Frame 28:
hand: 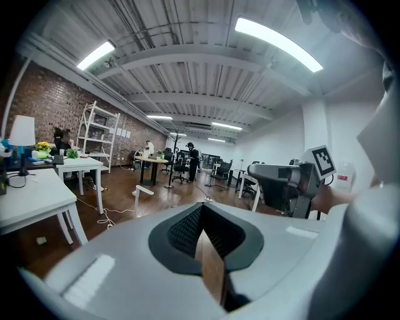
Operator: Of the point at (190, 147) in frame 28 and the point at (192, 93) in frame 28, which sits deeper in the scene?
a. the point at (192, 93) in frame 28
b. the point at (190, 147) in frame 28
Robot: b
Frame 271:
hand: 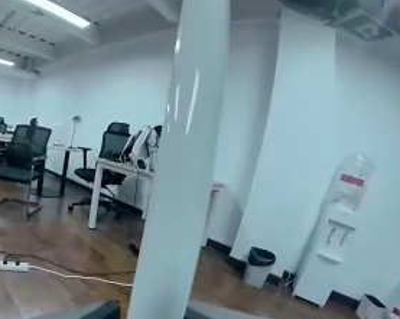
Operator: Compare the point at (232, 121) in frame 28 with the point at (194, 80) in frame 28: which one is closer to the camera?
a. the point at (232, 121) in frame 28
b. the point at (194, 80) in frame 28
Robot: b
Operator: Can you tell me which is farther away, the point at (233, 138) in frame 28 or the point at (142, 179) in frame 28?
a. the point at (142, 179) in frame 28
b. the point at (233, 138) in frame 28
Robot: b
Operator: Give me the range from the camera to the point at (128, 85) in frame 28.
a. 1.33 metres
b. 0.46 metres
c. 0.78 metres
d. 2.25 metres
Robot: d
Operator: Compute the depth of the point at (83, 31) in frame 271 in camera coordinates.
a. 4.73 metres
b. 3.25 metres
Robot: b
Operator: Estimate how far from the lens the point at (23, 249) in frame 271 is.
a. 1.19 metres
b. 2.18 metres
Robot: a
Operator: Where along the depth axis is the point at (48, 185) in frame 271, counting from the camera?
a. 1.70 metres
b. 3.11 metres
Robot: b
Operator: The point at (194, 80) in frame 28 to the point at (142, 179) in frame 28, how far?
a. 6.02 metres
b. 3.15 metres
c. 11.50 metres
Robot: b
